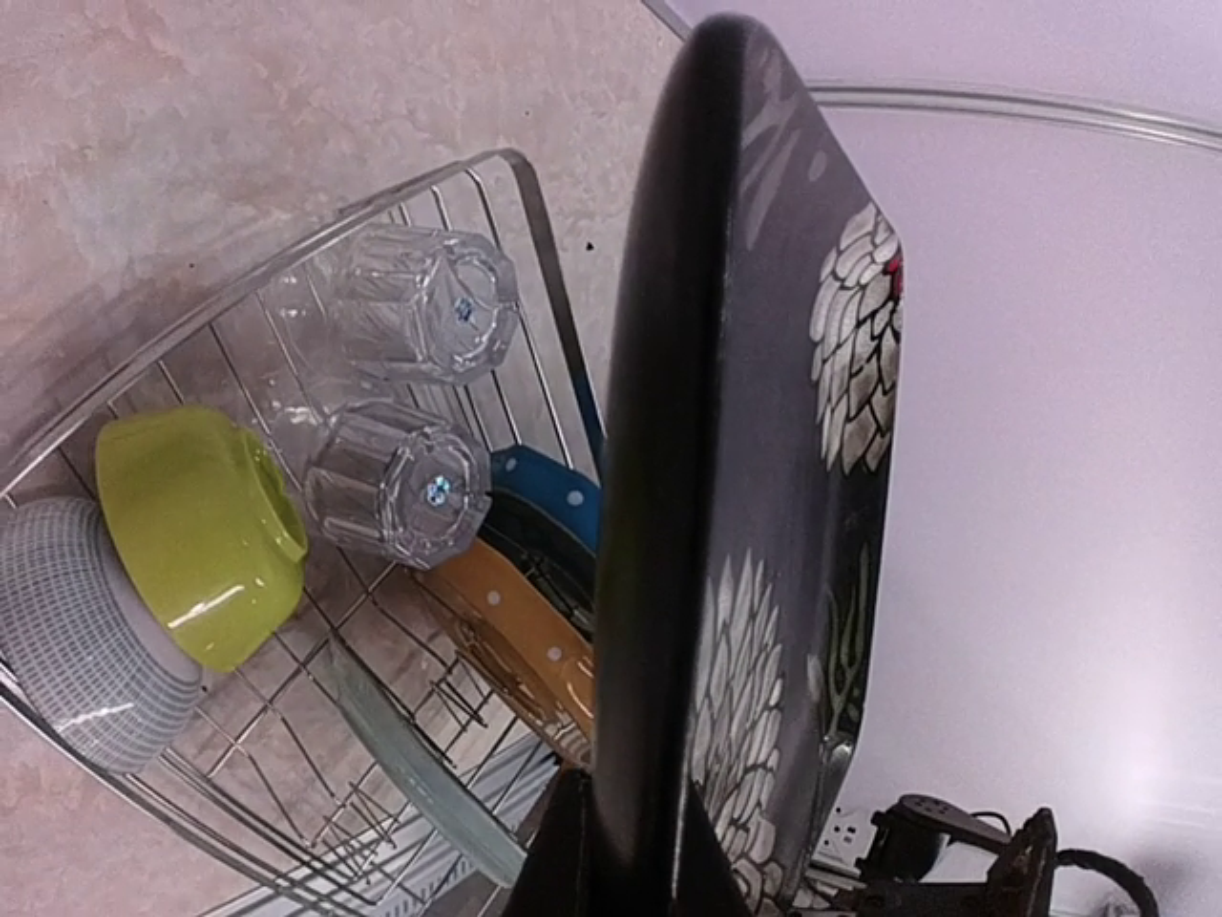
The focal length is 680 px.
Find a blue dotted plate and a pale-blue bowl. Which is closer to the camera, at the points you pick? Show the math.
Blue dotted plate: at (545, 503), depth: about 35.6 cm
Pale-blue bowl: at (77, 612), depth: about 16.4 cm
Compare the depths: 16.4 < 35.6
Answer: pale-blue bowl
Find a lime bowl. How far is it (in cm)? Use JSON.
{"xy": [201, 535], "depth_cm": 20.1}
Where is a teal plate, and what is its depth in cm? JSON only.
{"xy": [382, 736], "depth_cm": 27.1}
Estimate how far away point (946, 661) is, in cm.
73.0
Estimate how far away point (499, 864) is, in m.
0.264
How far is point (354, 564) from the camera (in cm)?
39.5
